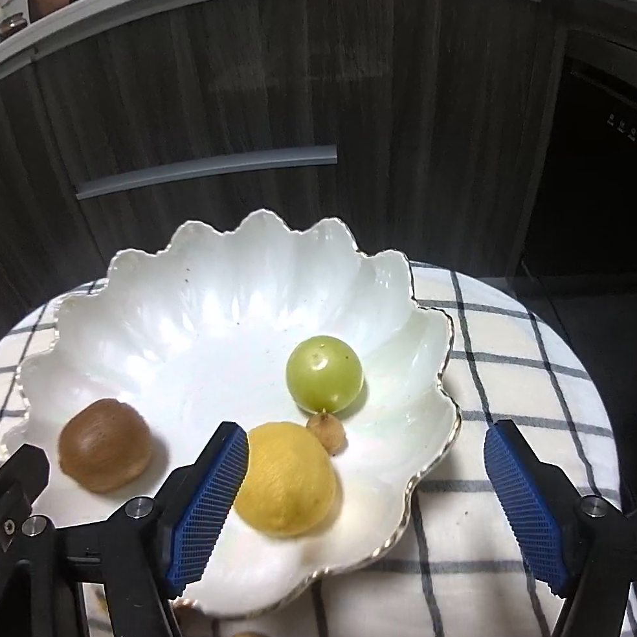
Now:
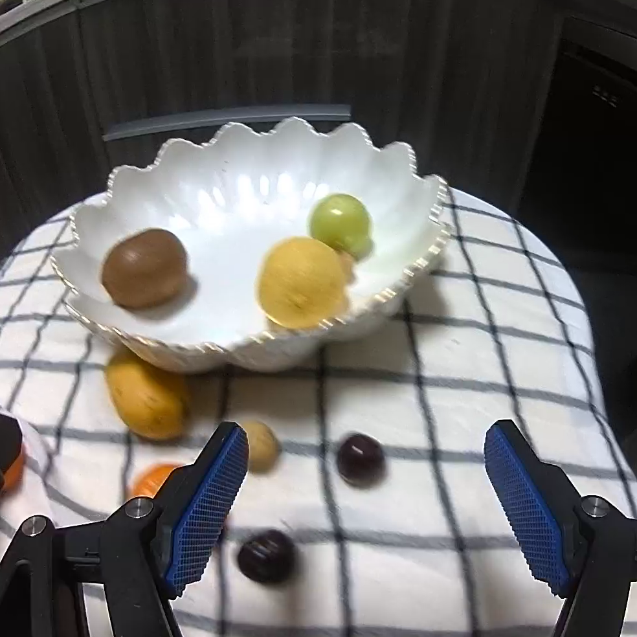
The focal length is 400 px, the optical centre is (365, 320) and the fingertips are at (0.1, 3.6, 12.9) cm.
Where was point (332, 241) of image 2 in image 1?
[315, 402]
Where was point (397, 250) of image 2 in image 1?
[395, 400]
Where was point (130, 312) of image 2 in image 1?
[97, 496]
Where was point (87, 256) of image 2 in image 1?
[42, 424]
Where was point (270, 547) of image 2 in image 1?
out of view
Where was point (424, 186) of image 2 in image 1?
[424, 316]
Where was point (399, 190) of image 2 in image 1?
[394, 311]
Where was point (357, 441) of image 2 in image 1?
out of view
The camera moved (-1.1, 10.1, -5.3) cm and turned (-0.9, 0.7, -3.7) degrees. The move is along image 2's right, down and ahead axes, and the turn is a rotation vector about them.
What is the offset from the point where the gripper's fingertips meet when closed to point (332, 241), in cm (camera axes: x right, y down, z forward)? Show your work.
Same point in image 1: (315, 402)
Lens distortion: small
Corrected for the turn = (315, 402) rotated by (0.9, -0.7, 3.7) degrees = (305, 392)
Disparity in y = 392 - 241 = 151 px
Pixels from centre = 392 - 320 = 72 px
Depth = (focal length * move down - pixels from centre * move ahead) / disparity = (400 * 10.1 - 72 * (-5.3)) / 151 = (4040 - (-381.6)) / 151 = 4421.6 / 151 = 29.3 cm
Right of the camera = (x - centre x) * depth / focal length = (332 - 365) * 29.3 / 400 = -2.4 cm
Down from the camera = (y - centre y) * depth / focal length = (241 - 320) * 29.3 / 400 = -5.8 cm
From the fingertips = (right, down, depth) - fingertips = (-2.4, -5.8, 29.3) - (0.1, 3.6, 12.9) = (-2.5, -9.4, 16.4) cm
Is that point where the fingertips would close? no
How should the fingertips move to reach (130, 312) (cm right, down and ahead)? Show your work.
Same point in image 1: (97, 496)
Lens distortion: too large to triangulate
Depth: about 24.6 cm
Right of the camera: about -16.5 cm
Down from the camera: about -0.5 cm
From the fingertips = (right, down, depth) - fingertips = (-16.5, -0.5, 24.6) - (0.1, 3.6, 12.9) = (-16.6, -4.1, 11.7) cm
Is that point where the fingertips would close? no
